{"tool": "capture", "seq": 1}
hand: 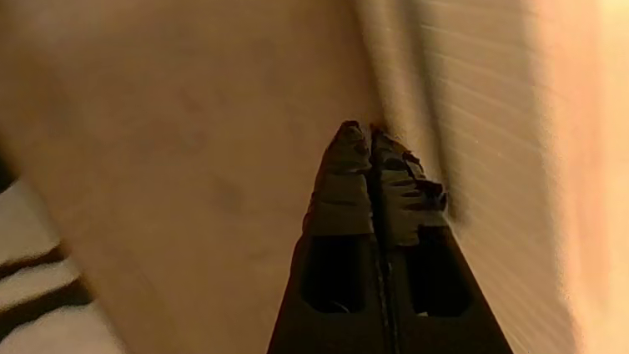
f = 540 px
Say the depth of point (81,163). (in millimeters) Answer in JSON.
{"value_mm": 670}
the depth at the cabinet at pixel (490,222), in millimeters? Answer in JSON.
{"value_mm": 447}
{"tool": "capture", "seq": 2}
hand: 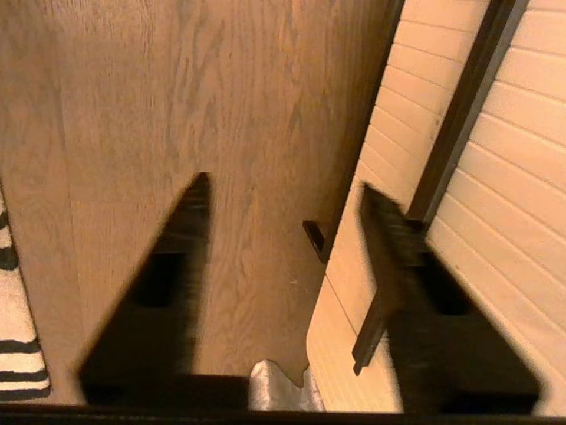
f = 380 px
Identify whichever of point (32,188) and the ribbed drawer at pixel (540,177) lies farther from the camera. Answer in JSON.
{"value": "point (32,188)"}
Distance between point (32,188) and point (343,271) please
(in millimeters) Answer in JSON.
{"value_mm": 429}
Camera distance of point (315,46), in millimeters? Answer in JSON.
{"value_mm": 495}
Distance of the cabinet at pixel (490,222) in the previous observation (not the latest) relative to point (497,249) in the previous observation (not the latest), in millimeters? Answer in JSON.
{"value_mm": 25}
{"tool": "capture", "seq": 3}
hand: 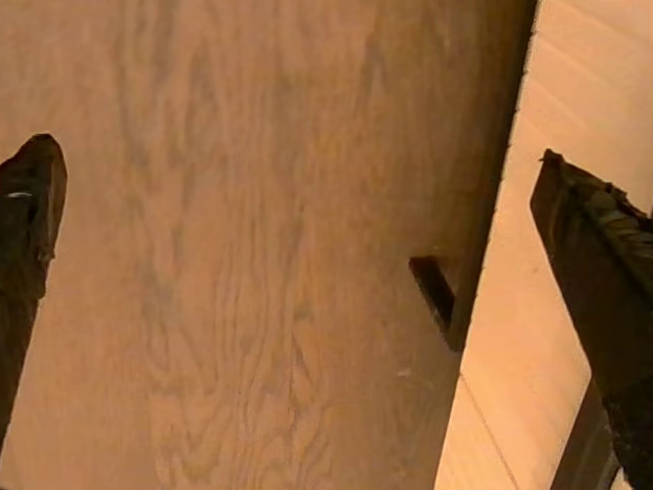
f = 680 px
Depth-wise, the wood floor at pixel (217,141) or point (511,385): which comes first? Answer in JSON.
{"value": "point (511,385)"}
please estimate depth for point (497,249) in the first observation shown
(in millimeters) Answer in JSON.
{"value_mm": 452}
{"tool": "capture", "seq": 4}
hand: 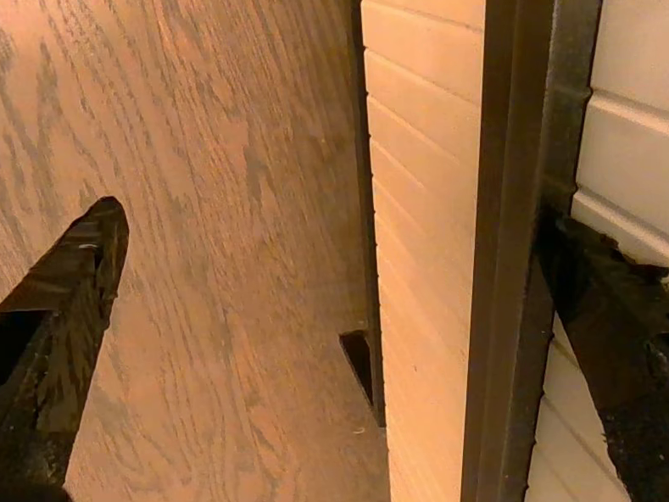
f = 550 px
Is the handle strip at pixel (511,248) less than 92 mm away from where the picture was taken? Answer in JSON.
{"value": false}
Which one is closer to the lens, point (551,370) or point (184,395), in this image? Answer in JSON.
{"value": "point (551,370)"}
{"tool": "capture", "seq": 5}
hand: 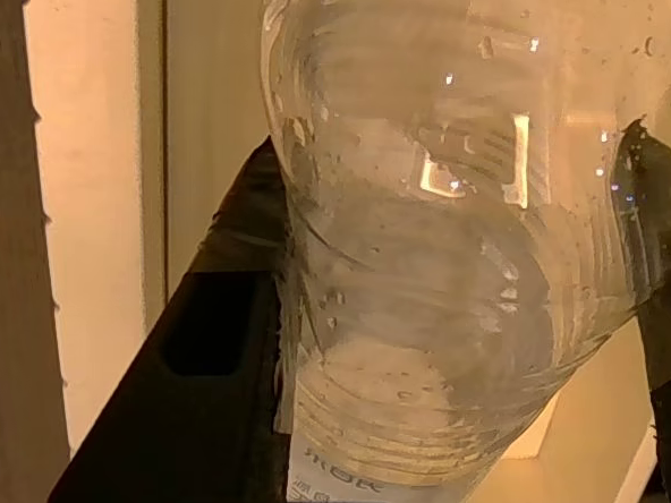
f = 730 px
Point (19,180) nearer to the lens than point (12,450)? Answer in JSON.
{"value": true}
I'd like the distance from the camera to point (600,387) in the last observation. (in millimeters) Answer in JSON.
{"value_mm": 323}
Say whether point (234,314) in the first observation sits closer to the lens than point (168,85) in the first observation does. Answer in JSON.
{"value": false}
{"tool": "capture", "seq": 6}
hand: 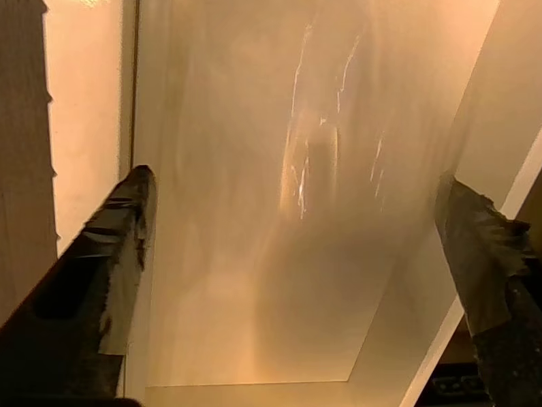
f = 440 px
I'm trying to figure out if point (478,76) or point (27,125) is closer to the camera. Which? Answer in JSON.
{"value": "point (478,76)"}
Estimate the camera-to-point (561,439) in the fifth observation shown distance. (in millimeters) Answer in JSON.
{"value_mm": 355}
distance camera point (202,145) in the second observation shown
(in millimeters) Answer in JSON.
{"value_mm": 522}
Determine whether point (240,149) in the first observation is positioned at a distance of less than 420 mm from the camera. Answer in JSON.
{"value": false}
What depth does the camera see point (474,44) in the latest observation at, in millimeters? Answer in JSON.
{"value_mm": 244}
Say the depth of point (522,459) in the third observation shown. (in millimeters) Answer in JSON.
{"value_mm": 400}
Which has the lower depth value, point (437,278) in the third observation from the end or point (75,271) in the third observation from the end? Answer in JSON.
{"value": "point (75,271) in the third observation from the end"}
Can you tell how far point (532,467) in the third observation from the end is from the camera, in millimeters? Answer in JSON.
{"value_mm": 170}
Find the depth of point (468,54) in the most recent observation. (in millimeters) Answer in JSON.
{"value_mm": 244}
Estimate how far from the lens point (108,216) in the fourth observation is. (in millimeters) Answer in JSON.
{"value_mm": 121}
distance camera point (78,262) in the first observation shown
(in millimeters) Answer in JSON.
{"value_mm": 711}
